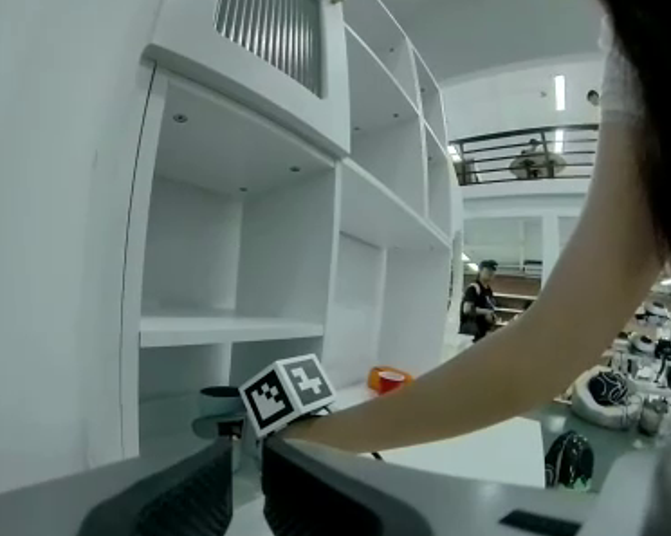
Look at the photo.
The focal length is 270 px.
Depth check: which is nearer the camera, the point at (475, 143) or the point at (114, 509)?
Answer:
The point at (114, 509).
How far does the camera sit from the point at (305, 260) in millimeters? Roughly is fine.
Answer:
About 419 millimetres.
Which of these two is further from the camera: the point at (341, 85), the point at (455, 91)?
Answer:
The point at (455, 91).
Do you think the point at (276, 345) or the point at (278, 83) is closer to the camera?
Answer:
The point at (278, 83).
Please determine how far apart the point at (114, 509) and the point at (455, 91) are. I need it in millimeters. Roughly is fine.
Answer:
About 5829 millimetres.
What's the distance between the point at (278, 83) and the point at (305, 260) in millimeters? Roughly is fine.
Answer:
About 243 millimetres.
